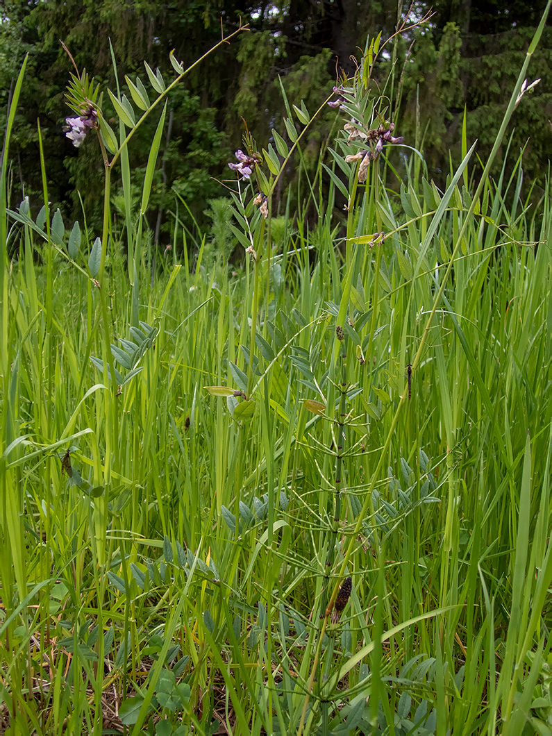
The longest visible dimension of the broad green leaf near (151,162) is 0.073 meters.
Width-wise, the flower cluster near (371,137) comes in at 0.031 meters.
The distance from the camera to the broad green leaf near (151,162) is 0.442 meters.
From the look of it, the flower cluster near (371,137) is 0.368 meters from the camera.
